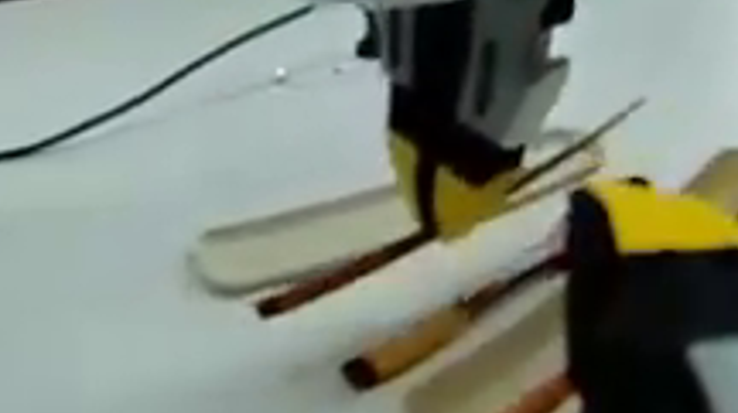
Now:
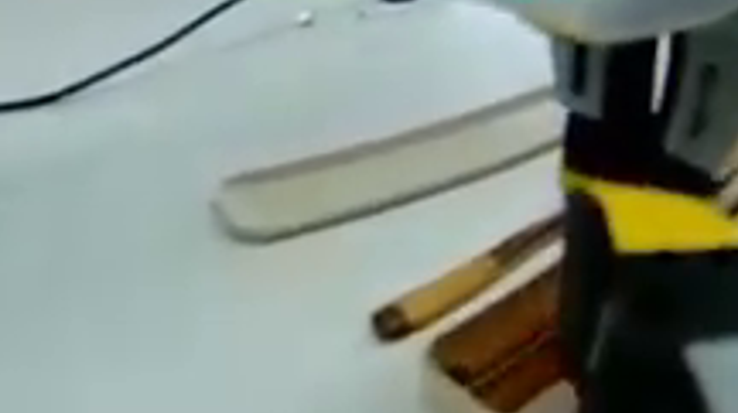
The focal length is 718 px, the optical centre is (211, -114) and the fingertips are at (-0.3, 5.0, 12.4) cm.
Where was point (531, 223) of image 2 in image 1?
[506, 273]
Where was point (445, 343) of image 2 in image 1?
[419, 394]
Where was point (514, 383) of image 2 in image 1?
out of view
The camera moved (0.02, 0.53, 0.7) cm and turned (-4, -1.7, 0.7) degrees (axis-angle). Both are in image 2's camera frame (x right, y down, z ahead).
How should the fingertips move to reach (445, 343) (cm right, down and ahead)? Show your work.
In image 1: (419, 394)
Lens distortion: too large to triangulate
Depth by eye ≈ 18.5 cm
Right of the camera ≈ 7.4 cm
Down from the camera ≈ 14.5 cm
From the fingertips = (right, down, depth) − fingertips = (7.4, 14.5, 18.5) − (-0.3, 5.0, 12.4) = (7.7, 9.5, 6.1) cm
Is that point where the fingertips would close? no
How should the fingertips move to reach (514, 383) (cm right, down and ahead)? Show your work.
In image 1: out of view, so can't triangulate
Depth by eye ≈ 17.0 cm
Right of the camera ≈ 9.5 cm
Down from the camera ≈ 15.6 cm
From the fingertips = (right, down, depth) − fingertips = (9.5, 15.6, 17.0) − (-0.3, 5.0, 12.4) = (9.8, 10.6, 4.6) cm
Is that point where the fingertips would close? no
